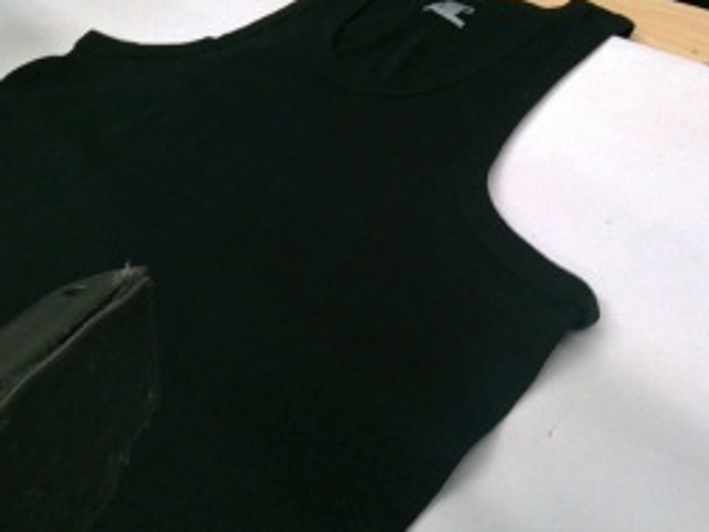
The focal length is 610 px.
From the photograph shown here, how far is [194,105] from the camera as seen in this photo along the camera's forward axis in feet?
1.203

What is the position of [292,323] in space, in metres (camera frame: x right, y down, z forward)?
(-0.025, 0.024, 0.258)

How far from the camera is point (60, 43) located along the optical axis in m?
0.448

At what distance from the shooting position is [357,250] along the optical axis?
277 millimetres

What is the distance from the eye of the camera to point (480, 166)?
0.980 feet

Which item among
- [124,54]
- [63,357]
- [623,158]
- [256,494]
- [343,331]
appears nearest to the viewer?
[63,357]

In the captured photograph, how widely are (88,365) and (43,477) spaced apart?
0.013 metres

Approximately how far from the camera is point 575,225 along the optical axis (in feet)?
0.892

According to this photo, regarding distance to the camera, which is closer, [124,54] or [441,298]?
[441,298]

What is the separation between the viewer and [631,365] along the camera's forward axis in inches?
8.89

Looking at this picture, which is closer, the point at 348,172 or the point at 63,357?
the point at 63,357

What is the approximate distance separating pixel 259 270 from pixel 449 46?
19.5 centimetres

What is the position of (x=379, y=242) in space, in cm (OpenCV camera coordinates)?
(1.2, -1.1, 27.9)

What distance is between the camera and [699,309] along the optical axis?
0.235m

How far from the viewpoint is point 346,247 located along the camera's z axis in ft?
0.916

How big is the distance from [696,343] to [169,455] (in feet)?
0.660

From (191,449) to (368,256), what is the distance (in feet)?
0.351

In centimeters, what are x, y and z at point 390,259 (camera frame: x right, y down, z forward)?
(1.7, -0.3, 27.2)

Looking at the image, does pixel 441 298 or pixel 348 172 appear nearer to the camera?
pixel 441 298

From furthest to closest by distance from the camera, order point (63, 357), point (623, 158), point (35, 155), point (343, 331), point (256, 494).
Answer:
point (35, 155) > point (623, 158) > point (343, 331) > point (256, 494) > point (63, 357)

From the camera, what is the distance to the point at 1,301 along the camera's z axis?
0.950ft

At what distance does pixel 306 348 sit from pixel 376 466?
0.186 feet
